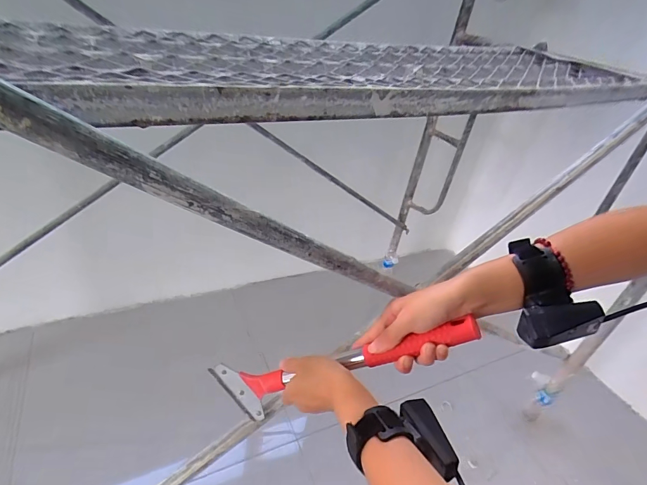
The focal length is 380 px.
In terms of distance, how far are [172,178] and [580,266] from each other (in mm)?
374

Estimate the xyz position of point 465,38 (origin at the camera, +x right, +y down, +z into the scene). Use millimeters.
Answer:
(493, -710, 1309)

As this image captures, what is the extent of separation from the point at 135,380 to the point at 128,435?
210 millimetres

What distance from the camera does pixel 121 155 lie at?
0.212 meters

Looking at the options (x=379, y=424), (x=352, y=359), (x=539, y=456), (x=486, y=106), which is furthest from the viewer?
(x=539, y=456)

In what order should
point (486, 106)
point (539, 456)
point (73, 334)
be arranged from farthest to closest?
point (73, 334) → point (539, 456) → point (486, 106)

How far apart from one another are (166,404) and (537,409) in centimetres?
148.8

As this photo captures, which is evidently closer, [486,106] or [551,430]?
[486,106]

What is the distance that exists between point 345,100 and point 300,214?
114.9cm

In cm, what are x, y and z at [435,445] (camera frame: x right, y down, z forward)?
(10.1, 18.3, 34.0)

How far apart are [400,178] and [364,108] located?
1214 mm

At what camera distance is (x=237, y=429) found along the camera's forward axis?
0.511 meters

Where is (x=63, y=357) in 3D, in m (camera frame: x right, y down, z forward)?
(-0.998, 0.441, 1.441)

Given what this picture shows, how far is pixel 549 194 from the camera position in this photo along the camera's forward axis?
1.753 feet

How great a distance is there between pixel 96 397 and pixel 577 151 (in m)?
2.546

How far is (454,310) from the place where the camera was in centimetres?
37.0

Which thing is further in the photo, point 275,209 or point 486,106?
point 275,209

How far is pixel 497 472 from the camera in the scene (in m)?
1.292

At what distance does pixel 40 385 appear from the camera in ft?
4.531

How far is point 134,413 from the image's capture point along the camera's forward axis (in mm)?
1524

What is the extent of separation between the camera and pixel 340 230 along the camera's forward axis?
1.802 meters

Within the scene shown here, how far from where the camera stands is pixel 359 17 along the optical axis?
110.6 cm

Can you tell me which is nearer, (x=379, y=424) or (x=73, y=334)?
(x=379, y=424)
